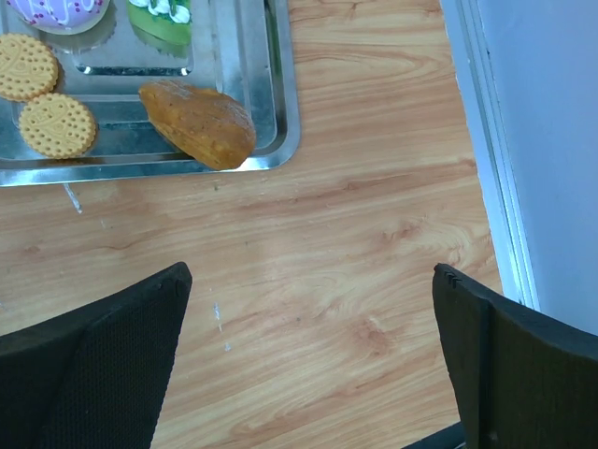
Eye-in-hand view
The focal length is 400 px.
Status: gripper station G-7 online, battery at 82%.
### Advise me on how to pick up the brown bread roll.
Close the gripper gently across its narrow middle and lift it straight up.

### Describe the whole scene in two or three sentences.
A metal tray sits on a light wood-grain surface and holds food-like items, including round cookies and a brown bread-shaped piece. Two dark gripper fingers reach in from the lower corners. A pale bluish-gray panel with a raised edge runs along the right side.

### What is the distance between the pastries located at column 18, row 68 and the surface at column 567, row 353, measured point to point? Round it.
About 37 cm apart.

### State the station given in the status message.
Station G-7.

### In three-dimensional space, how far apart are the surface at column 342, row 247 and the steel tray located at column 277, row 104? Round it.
Close to 14 cm.

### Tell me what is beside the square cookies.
The cookies are round, not square.

